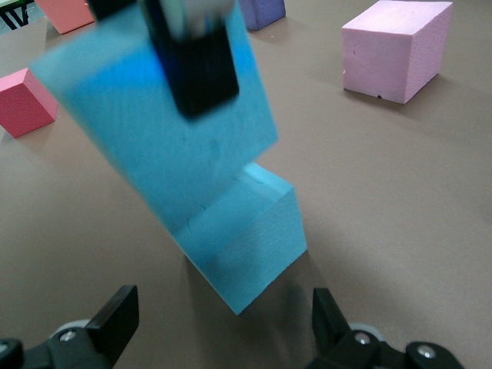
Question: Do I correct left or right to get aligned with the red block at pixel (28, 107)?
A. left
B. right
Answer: A

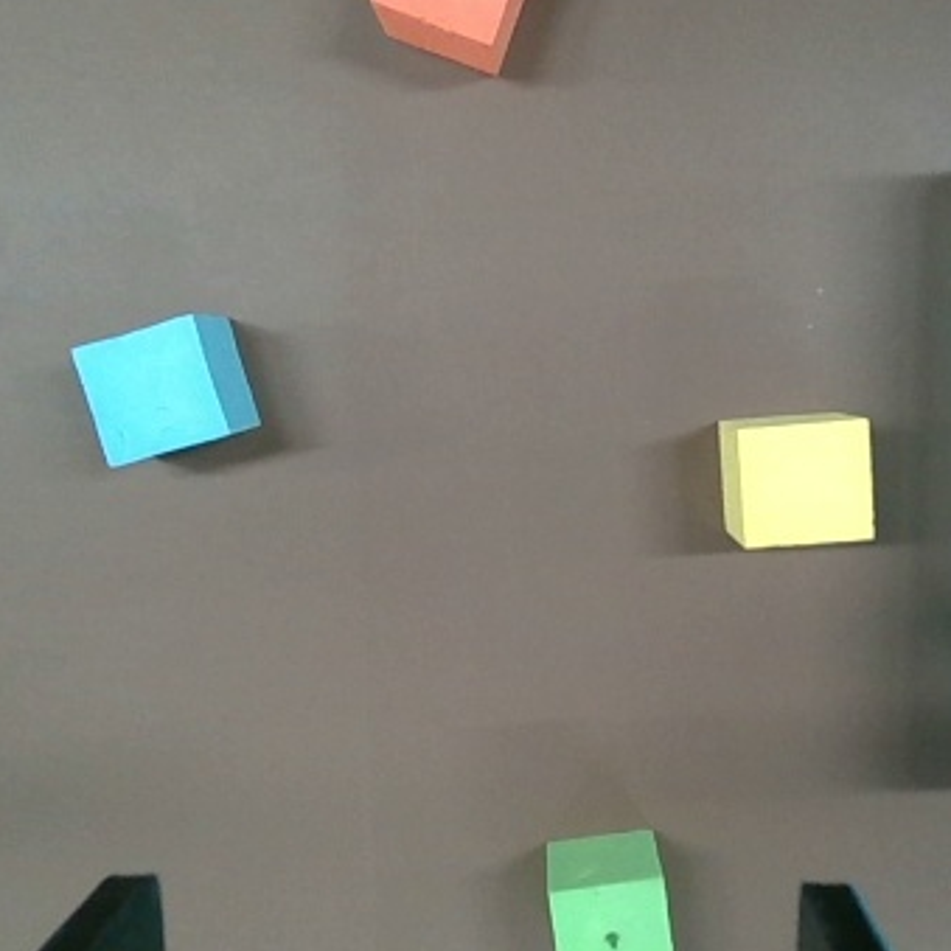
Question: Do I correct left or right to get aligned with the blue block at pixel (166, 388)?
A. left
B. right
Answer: A

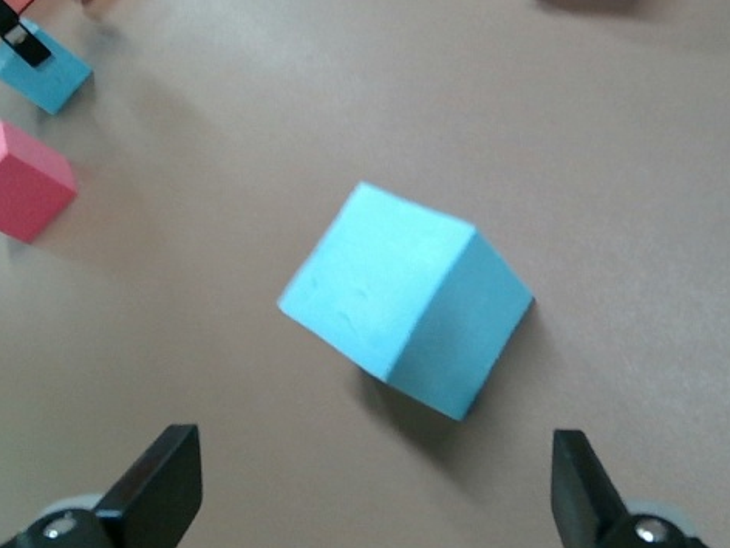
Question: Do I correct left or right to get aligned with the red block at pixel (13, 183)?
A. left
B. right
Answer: A

